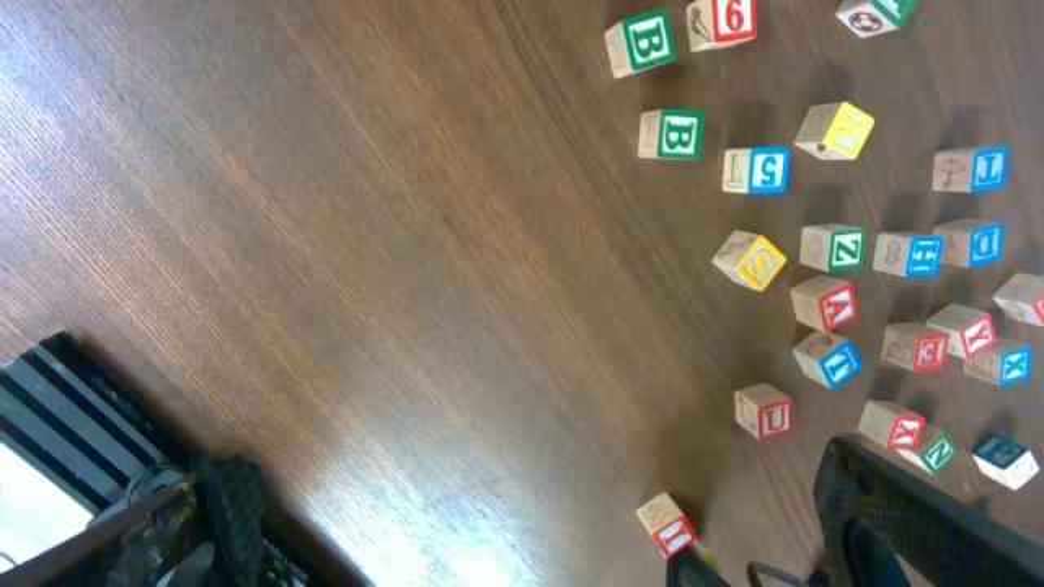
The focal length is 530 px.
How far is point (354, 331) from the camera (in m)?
0.355
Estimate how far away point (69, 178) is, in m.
0.300
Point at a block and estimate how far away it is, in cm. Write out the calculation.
Location: (747, 260)
Edge pixels: (726, 241), (772, 278)
Size in pixels = √((772 − 726)² + (278 − 241)²) = 59 px
Real size ≈ 4.1 cm
Distance = focal length × real size / size in pixels = 530 × 4.1 / 59 = 36.8 cm
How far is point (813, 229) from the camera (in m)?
0.398
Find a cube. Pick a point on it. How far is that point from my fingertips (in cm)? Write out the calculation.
Where the fingertips would meet: at (518, 482), depth ≈ 9.5 cm
Cube: at (640, 39), depth ≈ 31.9 cm
Forward = object depth − fingertip depth = 31.9 − 9.5 = 22.4 cm
Right of the fingertips ≈ 7.1 cm
Down from the fingertips ≈ -18.8 cm
Distance = √(forward² + right² + down²) = √(22.4² + 7.1² + (-18.8)²) = 30.1 cm
